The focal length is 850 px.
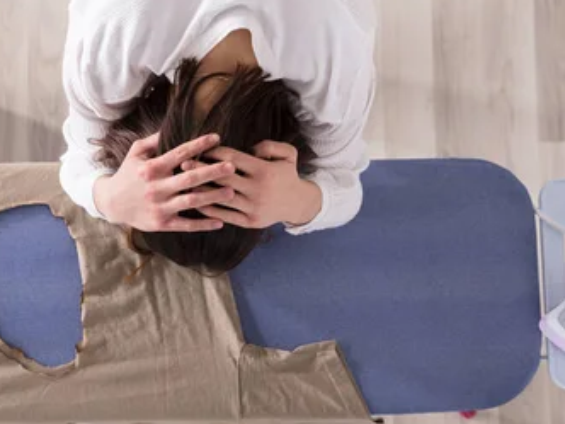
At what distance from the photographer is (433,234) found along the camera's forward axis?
53.9 inches

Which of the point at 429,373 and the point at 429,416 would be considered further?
the point at 429,416

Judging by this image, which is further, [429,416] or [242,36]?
[429,416]

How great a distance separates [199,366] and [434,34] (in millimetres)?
1073

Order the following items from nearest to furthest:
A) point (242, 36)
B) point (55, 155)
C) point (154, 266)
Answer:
1. point (242, 36)
2. point (154, 266)
3. point (55, 155)

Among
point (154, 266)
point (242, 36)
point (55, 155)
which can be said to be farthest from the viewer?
point (55, 155)

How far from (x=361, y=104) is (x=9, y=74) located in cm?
120

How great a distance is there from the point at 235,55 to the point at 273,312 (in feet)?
1.89

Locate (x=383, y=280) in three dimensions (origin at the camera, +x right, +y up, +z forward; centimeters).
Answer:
(16, -11, 135)

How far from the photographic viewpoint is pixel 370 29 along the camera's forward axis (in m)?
0.94

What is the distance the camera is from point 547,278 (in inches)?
54.3

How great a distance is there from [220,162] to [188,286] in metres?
0.51

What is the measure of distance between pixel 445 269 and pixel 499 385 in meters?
0.20

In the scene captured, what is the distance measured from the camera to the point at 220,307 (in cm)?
129

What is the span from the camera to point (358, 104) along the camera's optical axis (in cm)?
94

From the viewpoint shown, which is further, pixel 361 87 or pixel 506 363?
pixel 506 363

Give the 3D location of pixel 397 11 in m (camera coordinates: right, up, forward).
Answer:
(0.26, 0.46, 2.00)

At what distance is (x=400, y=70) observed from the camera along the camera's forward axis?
6.53ft

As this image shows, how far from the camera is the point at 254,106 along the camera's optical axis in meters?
0.84

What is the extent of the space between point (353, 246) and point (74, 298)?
44 cm

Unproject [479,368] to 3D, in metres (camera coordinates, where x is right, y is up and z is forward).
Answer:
(0.31, -0.25, 1.37)

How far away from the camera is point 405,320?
1.35 m

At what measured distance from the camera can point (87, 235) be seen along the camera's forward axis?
1.30 meters
